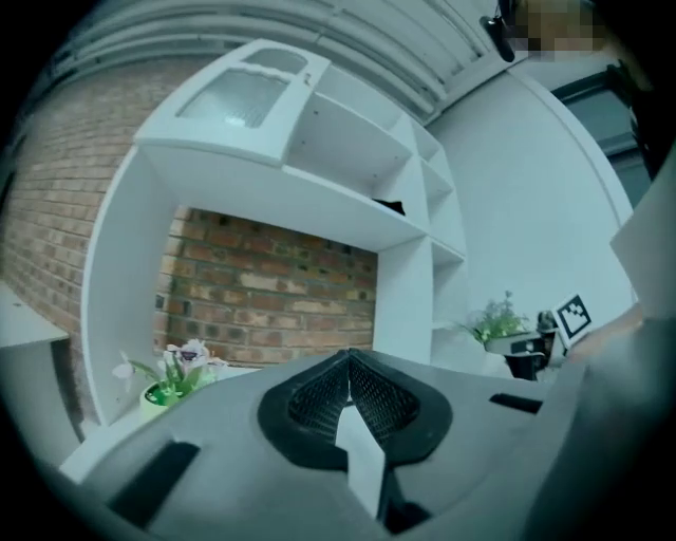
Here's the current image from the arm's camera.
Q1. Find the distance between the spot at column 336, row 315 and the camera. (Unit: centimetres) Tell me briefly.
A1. Estimated at 58.1 cm.

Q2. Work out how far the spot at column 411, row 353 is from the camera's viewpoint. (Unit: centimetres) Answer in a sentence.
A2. The camera is 40.2 cm from the spot at column 411, row 353.

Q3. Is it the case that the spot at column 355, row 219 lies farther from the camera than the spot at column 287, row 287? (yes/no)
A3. no

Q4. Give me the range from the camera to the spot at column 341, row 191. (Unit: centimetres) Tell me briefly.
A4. Somewhere near 29.3 cm.

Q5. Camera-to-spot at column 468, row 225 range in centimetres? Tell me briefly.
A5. I'd estimate 80.6 cm.

